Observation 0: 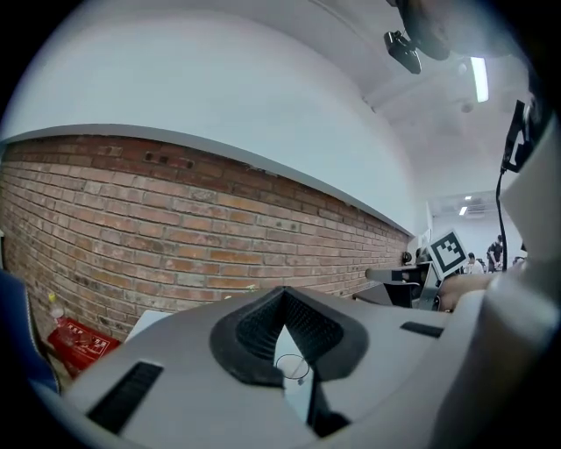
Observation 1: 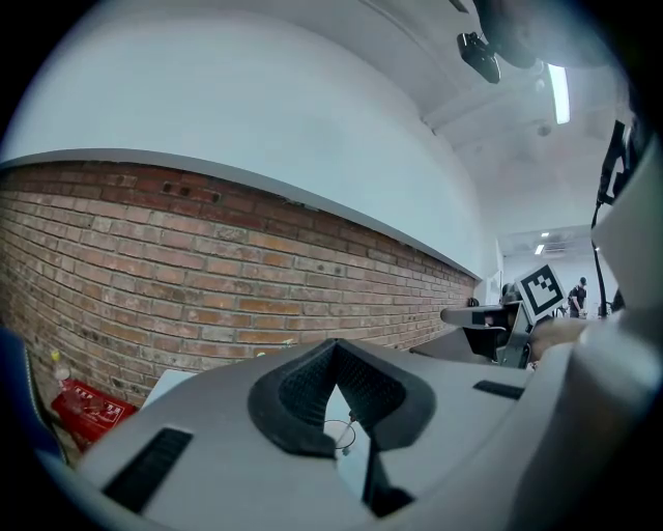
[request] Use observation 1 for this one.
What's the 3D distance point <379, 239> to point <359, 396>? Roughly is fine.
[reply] 80 cm
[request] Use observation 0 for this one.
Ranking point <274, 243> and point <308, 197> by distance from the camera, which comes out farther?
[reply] point <308, 197>
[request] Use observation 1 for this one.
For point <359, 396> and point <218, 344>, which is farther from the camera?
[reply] point <218, 344>
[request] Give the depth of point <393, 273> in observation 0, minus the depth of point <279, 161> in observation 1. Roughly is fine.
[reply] -24 cm
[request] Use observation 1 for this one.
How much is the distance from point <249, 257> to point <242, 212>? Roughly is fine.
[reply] 16 cm
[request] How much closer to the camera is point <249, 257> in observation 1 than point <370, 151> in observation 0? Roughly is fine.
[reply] 37 cm
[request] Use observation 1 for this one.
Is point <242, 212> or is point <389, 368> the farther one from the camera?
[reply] point <242, 212>
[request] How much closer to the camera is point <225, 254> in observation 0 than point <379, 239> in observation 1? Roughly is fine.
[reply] 29 cm
